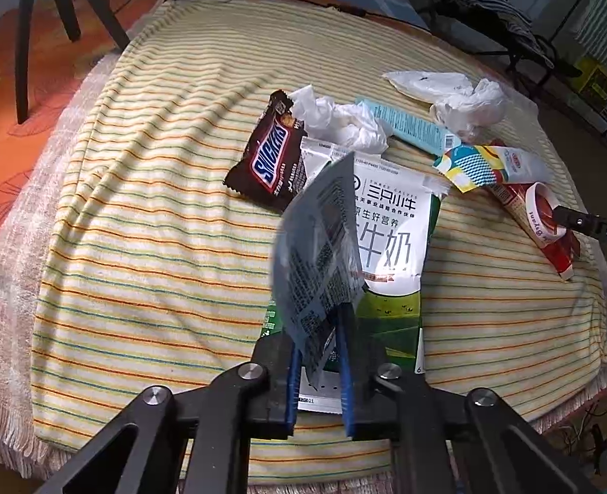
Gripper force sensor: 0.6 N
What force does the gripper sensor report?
The gripper sensor reports a force of 0.6 N.
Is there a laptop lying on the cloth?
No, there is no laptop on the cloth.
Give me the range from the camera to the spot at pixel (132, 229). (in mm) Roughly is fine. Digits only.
157
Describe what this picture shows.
A black gripper holds a printed wrapper above a striped cloth strewn with food packaging and crumpled white litter.
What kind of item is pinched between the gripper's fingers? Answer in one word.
Wrapper
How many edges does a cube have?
A cube has twelve edges.
